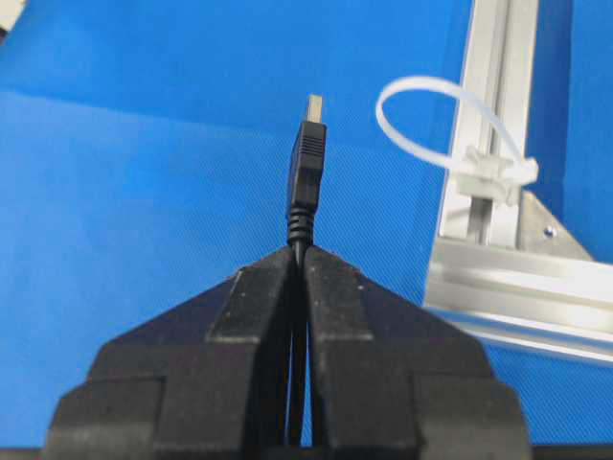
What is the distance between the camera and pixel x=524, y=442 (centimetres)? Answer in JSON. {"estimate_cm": 6.4}
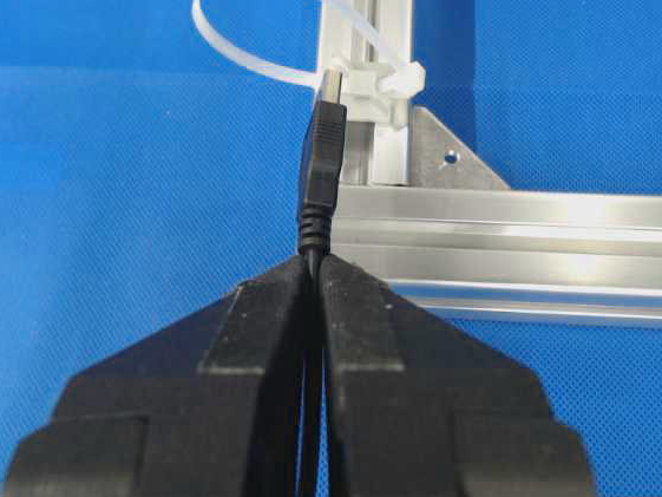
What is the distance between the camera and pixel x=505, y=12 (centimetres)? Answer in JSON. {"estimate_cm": 27.5}
